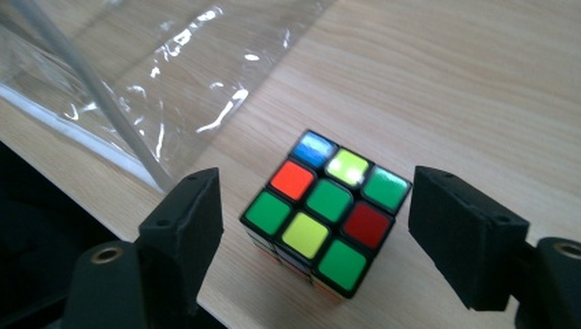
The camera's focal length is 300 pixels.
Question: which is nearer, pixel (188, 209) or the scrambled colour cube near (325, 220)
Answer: pixel (188, 209)

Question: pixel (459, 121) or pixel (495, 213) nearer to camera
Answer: pixel (495, 213)

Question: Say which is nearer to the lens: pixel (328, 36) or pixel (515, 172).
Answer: pixel (515, 172)

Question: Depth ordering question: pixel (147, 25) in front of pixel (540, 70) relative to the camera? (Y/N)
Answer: N

